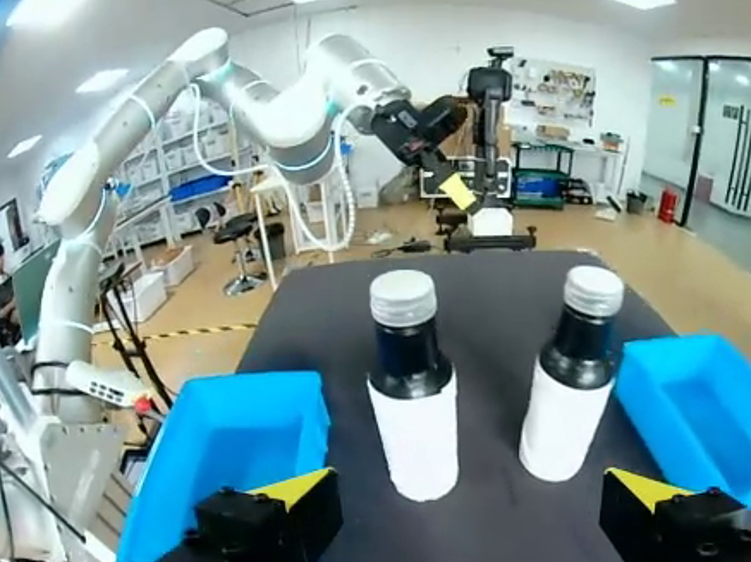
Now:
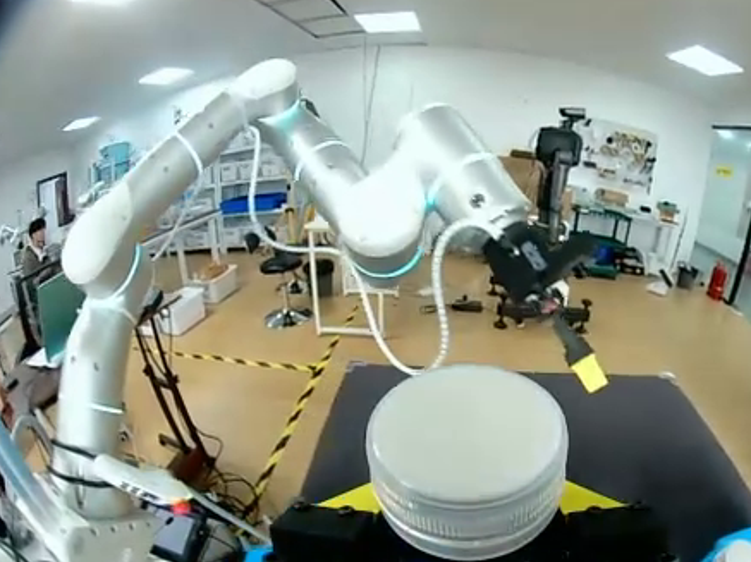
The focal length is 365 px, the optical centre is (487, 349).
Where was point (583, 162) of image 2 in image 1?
[520, 100]
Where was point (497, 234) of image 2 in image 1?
[375, 106]
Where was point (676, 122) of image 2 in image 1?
[613, 57]
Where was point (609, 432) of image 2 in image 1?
[522, 289]
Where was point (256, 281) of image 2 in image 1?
[212, 257]
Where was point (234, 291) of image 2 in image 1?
[192, 271]
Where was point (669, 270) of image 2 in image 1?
[617, 197]
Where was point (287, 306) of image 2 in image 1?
[243, 273]
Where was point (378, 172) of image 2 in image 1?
[289, 90]
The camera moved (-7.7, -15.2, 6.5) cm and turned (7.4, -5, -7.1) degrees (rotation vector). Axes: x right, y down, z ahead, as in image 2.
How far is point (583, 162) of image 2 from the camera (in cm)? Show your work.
Same point in image 1: (520, 100)
Lens distortion: too large to triangulate
Estimated depth ≈ 381.6 cm
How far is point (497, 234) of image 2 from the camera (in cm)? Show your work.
Same point in image 1: (375, 106)
Lens distortion: too large to triangulate
Estimated depth ≈ 36.1 cm
